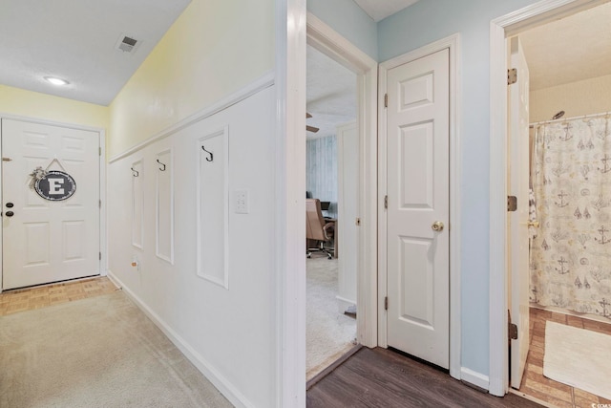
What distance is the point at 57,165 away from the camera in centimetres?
329

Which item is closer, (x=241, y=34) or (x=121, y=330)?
(x=241, y=34)

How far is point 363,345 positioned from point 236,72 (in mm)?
1929

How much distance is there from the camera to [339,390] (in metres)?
1.46

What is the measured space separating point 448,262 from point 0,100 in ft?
15.4

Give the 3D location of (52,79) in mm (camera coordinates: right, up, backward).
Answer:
(-2691, 1318, -2799)

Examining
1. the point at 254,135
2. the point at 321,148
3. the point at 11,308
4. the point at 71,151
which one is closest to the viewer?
the point at 254,135

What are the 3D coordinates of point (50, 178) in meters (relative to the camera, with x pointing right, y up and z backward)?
(-3.12, 0.32, -3.22)

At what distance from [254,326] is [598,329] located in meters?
2.80

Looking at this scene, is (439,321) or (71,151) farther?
(71,151)

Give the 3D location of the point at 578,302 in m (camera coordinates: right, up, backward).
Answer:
(2.49, -0.90, -2.41)

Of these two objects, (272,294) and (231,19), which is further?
(231,19)

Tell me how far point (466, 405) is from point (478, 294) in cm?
56

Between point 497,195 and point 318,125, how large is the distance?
12.2 ft

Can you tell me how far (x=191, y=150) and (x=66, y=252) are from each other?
9.88 ft

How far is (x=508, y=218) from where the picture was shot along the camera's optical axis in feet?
4.73

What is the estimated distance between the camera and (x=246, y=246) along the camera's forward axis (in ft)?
4.21

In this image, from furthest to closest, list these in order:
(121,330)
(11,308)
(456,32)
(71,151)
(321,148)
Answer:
(321,148) → (71,151) → (11,308) → (121,330) → (456,32)

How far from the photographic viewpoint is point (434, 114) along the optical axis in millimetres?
1619

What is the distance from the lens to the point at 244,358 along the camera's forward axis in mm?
1298

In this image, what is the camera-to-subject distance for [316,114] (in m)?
4.02

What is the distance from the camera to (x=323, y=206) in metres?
5.73

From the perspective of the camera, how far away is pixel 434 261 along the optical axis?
1636 millimetres
